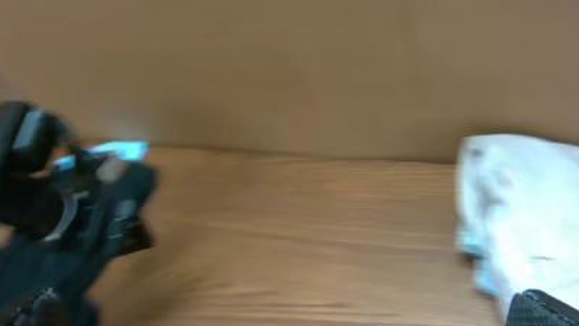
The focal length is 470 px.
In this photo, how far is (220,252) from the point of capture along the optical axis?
787 mm

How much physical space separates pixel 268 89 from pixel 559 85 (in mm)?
395

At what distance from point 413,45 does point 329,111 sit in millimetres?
193

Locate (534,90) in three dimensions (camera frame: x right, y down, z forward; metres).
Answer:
(0.308, -0.091, 0.588)

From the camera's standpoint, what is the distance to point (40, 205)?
501 mm

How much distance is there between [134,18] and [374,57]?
0.349 metres

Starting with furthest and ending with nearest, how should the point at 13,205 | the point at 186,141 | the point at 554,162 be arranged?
1. the point at 186,141
2. the point at 554,162
3. the point at 13,205

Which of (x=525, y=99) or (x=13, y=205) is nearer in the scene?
(x=13, y=205)

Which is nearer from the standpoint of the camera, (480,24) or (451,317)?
(480,24)

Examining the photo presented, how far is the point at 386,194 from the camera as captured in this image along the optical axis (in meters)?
0.765

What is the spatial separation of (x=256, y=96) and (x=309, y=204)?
199mm

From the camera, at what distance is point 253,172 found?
0.879 metres

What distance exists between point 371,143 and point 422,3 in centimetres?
29.5

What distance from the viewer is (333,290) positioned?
2.261ft

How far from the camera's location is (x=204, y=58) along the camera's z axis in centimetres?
70.7

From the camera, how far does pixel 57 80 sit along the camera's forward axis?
34.80 inches

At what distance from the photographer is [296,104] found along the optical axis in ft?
2.435

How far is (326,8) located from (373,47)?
8.1cm

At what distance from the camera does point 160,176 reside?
3.097 feet

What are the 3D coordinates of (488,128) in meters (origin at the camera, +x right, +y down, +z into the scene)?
(0.282, -0.049, 0.670)

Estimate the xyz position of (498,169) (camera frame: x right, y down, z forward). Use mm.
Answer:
(265, 8, 601)

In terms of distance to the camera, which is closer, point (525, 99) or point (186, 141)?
point (525, 99)

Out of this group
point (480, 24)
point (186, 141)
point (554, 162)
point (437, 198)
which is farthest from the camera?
point (186, 141)
